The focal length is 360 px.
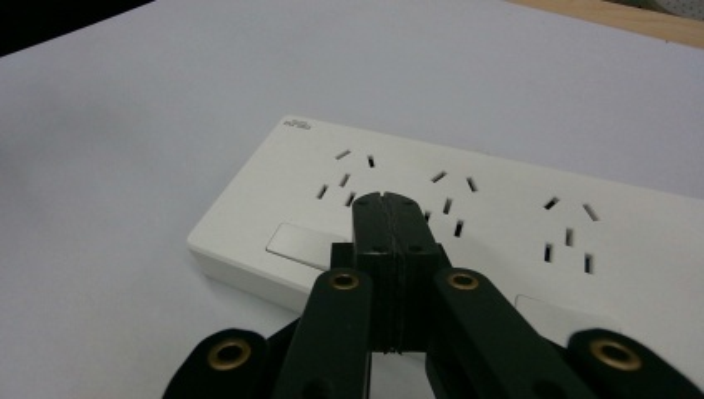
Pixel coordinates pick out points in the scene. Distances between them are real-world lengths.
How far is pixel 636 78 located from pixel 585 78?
0.030 m

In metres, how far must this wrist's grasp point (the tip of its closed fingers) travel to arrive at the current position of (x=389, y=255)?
0.038

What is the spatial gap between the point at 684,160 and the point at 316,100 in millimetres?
202

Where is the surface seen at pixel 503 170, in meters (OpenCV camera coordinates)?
(0.064, -0.012, 0.151)

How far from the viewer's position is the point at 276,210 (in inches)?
5.81

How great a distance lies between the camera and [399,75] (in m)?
0.246

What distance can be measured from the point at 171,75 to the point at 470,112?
0.218 meters

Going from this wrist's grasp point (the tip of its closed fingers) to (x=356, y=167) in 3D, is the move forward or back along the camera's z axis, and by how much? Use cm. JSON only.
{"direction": "forward", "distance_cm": 4.7}

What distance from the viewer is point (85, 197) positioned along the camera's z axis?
0.196m

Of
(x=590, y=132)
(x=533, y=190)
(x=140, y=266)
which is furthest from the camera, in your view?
(x=590, y=132)

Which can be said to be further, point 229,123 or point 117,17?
point 117,17

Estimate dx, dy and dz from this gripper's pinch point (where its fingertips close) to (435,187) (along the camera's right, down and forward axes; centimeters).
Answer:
(2.6, -1.1, 3.6)

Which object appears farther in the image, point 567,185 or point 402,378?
point 567,185

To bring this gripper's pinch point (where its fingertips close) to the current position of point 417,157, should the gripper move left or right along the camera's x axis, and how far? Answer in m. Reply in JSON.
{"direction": "right", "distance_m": 0.020}

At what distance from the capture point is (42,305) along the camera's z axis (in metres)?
0.156

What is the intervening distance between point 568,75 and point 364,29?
155 mm

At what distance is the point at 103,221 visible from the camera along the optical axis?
0.183 meters

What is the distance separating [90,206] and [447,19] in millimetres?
284

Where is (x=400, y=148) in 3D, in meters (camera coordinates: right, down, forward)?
(0.022, -0.023, 0.164)

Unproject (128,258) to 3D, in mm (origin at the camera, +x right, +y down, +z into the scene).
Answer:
(-104, 28, 168)

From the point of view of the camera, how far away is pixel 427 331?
0.075m

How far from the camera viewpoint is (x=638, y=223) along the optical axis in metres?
0.129

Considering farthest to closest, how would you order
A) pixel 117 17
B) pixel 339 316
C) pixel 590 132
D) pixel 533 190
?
1. pixel 117 17
2. pixel 590 132
3. pixel 533 190
4. pixel 339 316

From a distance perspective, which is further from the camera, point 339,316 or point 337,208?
point 337,208

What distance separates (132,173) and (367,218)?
17.6 centimetres

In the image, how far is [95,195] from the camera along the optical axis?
197 mm

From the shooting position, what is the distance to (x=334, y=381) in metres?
0.049
